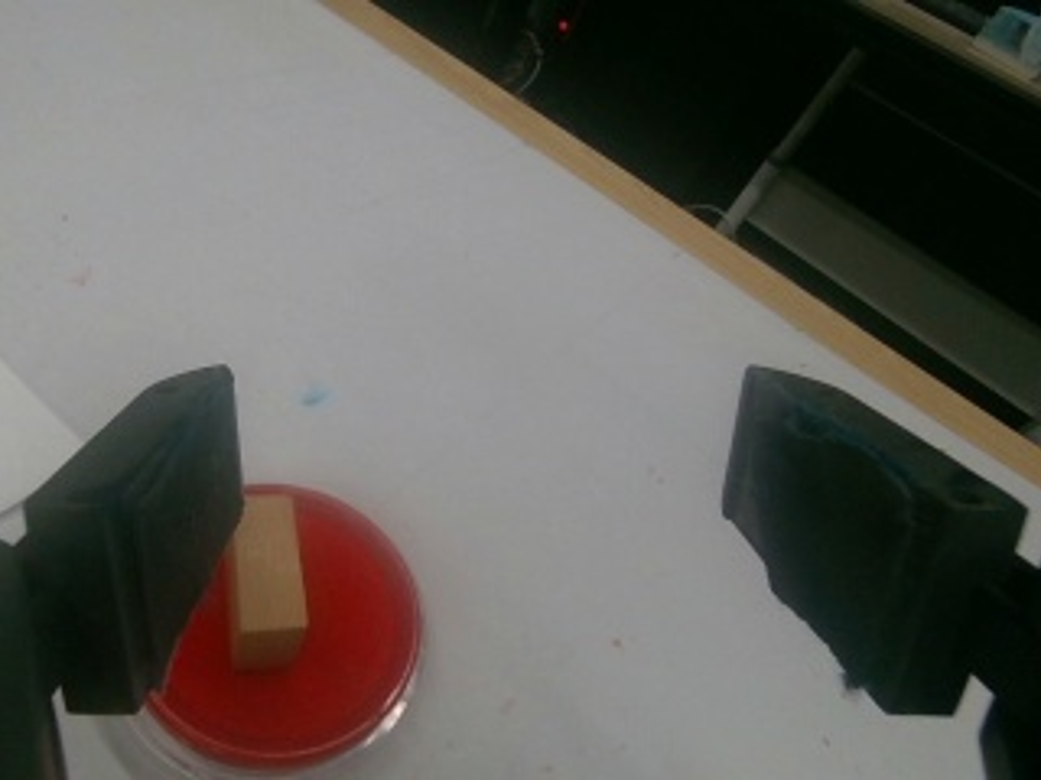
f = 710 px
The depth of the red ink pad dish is 180 millimeters.
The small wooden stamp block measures 18 millimeters across.
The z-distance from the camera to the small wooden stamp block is 160 millimeters.
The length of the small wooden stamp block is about 42 millimeters.
